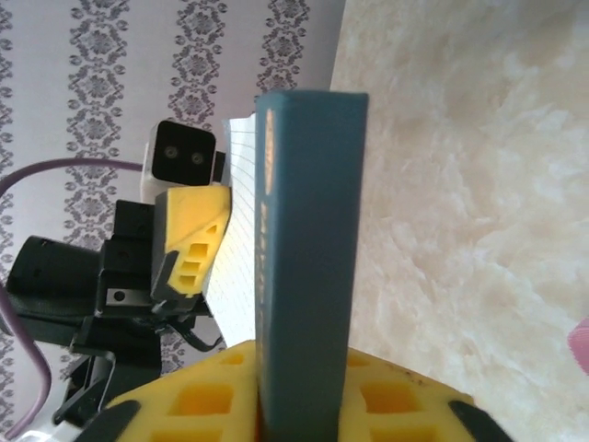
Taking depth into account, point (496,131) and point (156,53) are 477 millimeters apart.
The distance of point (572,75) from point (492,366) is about 215 millimeters.
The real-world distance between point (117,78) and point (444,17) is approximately 444 millimeters.
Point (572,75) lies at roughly 239 millimeters from the camera.
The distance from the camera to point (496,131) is 290 millimeters.
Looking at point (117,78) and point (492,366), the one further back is point (117,78).
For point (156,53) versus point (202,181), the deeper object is point (156,53).
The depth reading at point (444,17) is 352 millimeters.
